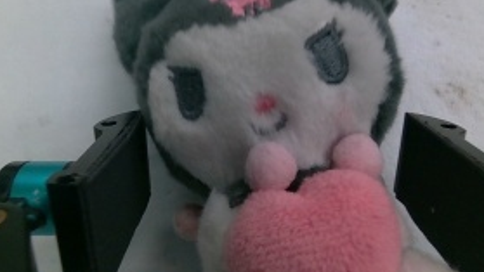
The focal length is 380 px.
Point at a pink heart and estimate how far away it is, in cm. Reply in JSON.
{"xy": [313, 250], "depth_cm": 5.6}
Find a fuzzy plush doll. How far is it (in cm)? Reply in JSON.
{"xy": [255, 44], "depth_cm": 7.2}
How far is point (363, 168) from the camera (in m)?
0.07
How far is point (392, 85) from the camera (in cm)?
7.7
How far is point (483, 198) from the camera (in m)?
0.07
